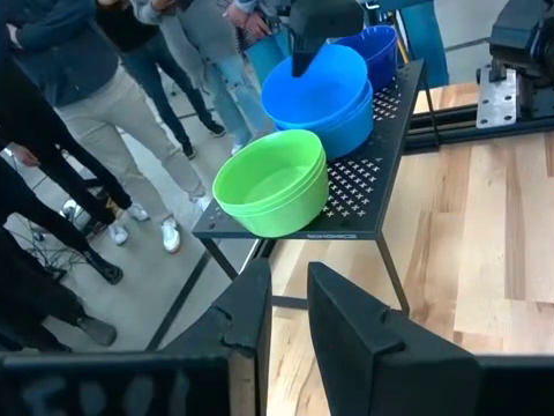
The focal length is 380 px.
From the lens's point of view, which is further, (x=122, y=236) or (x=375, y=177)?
(x=122, y=236)

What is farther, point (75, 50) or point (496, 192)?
point (75, 50)

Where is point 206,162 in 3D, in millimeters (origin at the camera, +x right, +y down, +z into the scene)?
(-567, -360, 2937)

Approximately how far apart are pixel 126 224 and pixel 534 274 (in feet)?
8.988

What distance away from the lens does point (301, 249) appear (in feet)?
1.890

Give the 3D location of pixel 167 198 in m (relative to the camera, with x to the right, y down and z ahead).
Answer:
(-0.806, -0.072, 2.710)

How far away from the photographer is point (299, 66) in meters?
0.448

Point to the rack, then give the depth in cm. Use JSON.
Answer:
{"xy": [371, 173], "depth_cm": 39.2}

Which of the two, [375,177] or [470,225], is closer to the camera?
[375,177]

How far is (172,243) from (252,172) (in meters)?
1.888

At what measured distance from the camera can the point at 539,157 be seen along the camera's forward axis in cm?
51.0

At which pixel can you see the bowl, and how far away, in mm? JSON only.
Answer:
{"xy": [315, 84], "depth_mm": 461}

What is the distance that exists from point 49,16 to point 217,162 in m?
1.558

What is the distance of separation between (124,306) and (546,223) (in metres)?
2.074

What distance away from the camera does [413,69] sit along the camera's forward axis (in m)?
0.512

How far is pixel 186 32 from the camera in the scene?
214.0 cm

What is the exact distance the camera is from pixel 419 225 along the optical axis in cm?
51.3

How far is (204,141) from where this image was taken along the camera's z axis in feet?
10.616

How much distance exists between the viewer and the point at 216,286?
1.857 metres
